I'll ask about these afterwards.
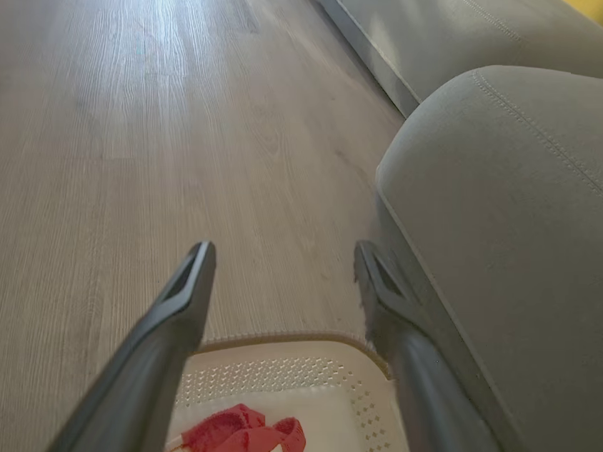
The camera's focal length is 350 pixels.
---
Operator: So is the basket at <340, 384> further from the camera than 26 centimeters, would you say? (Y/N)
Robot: Y.
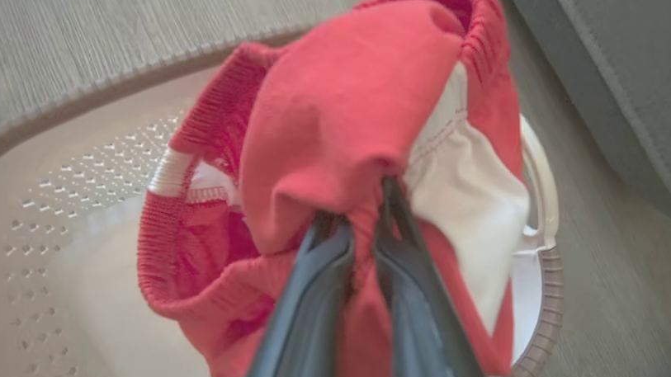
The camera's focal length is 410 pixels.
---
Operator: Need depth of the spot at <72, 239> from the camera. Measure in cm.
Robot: About 26.9 centimeters.
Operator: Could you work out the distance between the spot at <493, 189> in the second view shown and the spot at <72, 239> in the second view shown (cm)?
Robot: About 26.7 centimeters.
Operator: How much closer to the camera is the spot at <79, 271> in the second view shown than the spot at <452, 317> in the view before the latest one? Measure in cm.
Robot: 18.0 centimeters.
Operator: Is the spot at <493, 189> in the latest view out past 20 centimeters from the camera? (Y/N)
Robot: N.
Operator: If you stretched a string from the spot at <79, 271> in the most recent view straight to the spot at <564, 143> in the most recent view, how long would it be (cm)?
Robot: About 43.2 centimeters.
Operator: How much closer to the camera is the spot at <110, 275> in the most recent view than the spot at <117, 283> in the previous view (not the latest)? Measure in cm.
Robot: 19.4 centimeters.
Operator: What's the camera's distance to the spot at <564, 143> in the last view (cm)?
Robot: About 40.4 centimeters.
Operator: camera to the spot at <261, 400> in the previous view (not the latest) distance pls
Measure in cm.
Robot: About 38.1 centimeters.
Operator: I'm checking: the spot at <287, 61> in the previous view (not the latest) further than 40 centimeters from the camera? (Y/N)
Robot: Y.
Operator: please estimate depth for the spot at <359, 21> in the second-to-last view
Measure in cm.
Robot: About 102.8 centimeters.
